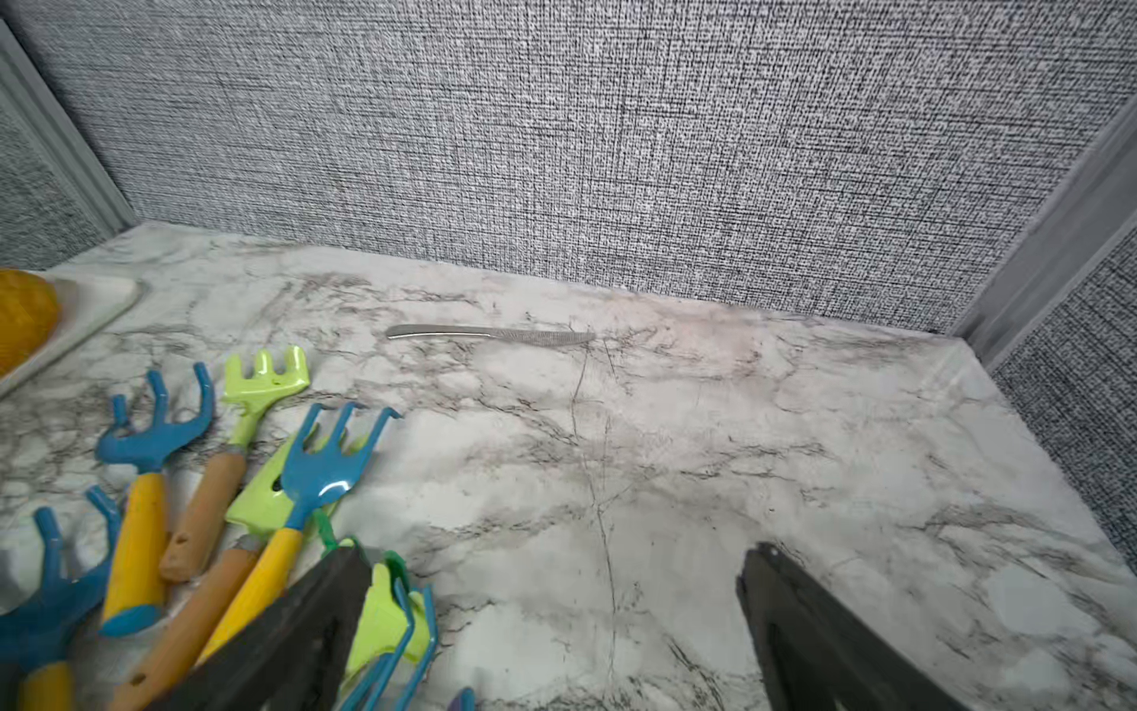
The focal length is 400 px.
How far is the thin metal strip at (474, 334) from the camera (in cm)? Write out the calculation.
Actual size ≈ 23.0 cm
Opposite edges: (386, 330), (591, 340)
Apparent size = √((591 − 386)² + (340 − 330)²) = 205 px
Depth = focal length × actual size / apparent size = 400 × 23.0 / 205 = 44.9 cm
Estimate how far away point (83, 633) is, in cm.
24.9
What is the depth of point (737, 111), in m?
0.386
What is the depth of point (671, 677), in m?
0.228
